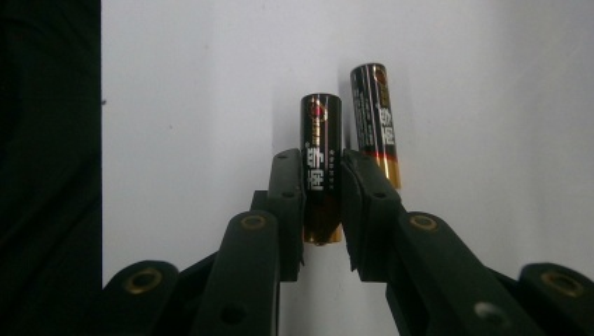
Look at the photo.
**Let me know the depth of the surface at x=436, y=238.**
Estimated at 6.6 centimeters.

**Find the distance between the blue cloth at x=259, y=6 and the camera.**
I can't see the blue cloth here.

**Locate a black-and-gold battery and estimate the distance from the camera (centimetres).**
x=321, y=168, 9.7 centimeters

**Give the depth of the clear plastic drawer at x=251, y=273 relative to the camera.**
I can't answer that: there isn't a clear plastic drawer in the photo.

